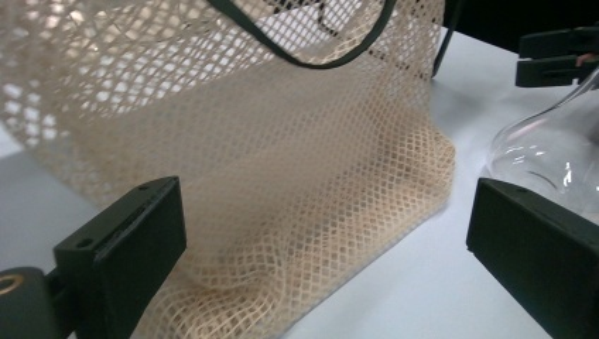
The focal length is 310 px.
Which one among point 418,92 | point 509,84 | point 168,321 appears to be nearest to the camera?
point 168,321

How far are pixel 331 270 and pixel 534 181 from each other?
198 mm

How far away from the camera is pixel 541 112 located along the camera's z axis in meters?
0.328

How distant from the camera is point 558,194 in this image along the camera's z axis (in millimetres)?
249

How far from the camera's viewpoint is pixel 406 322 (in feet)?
0.592

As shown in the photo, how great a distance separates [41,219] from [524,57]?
1.556 feet

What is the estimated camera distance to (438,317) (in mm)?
183

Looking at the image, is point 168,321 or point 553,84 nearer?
point 168,321

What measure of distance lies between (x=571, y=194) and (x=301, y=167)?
224 mm

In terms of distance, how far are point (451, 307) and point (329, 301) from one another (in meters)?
0.075

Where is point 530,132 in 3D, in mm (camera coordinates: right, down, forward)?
(234, -37, 305)

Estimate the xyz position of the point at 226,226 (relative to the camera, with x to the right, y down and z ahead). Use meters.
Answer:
(-0.048, 0.039, 0.204)

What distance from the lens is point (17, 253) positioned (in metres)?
0.211

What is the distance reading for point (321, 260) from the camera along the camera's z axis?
201 mm

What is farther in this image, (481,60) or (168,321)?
(481,60)

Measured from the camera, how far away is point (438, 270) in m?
0.204

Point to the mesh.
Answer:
(283, 175)

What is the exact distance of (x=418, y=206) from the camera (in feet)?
0.766
